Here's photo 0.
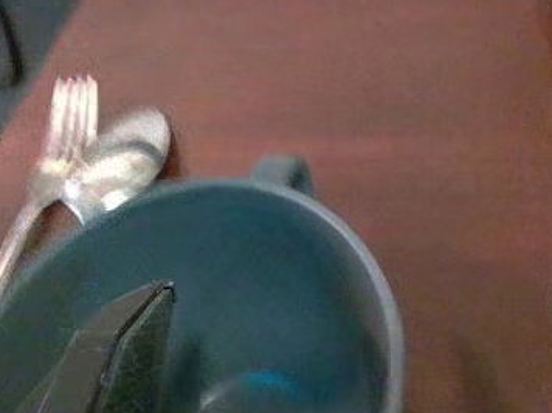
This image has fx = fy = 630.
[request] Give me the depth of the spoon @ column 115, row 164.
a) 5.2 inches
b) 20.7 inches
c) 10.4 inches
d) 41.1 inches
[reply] c
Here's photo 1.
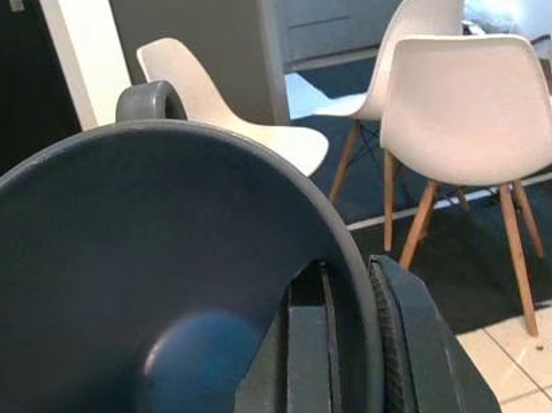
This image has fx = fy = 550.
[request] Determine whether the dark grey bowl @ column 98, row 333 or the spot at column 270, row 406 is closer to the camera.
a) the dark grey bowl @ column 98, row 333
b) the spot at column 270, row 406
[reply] b
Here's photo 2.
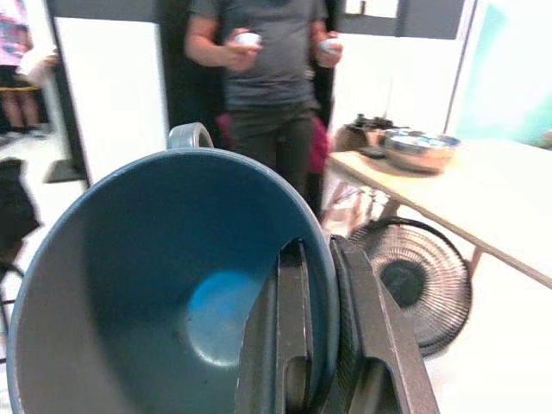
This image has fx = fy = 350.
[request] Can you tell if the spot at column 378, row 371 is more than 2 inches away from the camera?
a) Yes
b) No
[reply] a
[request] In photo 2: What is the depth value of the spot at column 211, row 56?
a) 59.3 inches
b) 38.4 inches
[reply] b
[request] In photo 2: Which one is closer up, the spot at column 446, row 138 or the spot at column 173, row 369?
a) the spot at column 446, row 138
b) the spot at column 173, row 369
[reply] b
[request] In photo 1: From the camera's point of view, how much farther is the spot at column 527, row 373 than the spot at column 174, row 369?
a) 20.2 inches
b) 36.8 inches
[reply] b
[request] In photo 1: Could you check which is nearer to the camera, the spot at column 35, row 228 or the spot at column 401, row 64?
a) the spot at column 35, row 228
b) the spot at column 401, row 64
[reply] a
